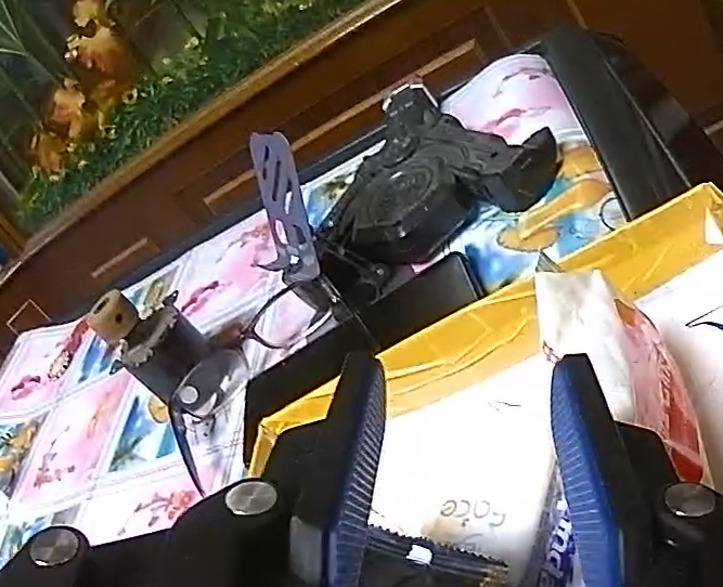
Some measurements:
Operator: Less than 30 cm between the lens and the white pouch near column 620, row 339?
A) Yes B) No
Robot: A
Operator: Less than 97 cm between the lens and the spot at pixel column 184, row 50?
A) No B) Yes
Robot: A
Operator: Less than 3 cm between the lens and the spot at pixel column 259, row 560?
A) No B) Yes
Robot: A
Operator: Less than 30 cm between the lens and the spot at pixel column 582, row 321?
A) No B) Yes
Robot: B
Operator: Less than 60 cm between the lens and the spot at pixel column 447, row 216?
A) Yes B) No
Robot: A
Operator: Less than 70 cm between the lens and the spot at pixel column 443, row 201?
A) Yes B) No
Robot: A
